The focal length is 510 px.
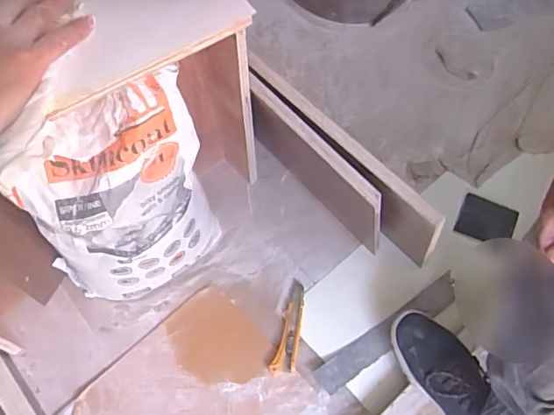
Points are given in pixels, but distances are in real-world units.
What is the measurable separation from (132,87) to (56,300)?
46.8 centimetres

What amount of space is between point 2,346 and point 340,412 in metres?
0.532

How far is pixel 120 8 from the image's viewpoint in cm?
44.7

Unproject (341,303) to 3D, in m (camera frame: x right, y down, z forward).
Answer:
(0.108, 0.161, 0.851)

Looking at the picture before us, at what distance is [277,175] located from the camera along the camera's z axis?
0.964 metres

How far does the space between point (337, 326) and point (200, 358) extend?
0.228 m

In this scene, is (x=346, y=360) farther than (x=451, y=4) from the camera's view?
No

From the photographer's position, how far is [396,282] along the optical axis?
0.860 meters

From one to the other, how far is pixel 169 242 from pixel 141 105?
9.24 inches

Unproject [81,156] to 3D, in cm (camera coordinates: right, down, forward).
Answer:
(-24.0, -6.3, 62.0)

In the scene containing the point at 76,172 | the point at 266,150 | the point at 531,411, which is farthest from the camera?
the point at 266,150

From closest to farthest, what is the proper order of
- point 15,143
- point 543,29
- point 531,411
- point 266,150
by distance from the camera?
point 15,143, point 531,411, point 266,150, point 543,29

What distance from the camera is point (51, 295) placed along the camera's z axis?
2.815 ft

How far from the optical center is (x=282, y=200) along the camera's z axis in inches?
36.98

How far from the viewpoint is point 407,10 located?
1.141 m

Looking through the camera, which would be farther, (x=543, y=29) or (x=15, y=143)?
(x=543, y=29)

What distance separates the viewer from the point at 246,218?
927 millimetres

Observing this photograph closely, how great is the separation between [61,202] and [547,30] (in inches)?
41.27

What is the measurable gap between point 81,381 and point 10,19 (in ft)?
1.984

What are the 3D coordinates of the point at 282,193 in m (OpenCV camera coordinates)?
(0.011, -0.027, 0.946)

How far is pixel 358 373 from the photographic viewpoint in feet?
2.579

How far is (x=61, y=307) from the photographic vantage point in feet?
2.837

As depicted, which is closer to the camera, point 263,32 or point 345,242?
point 345,242
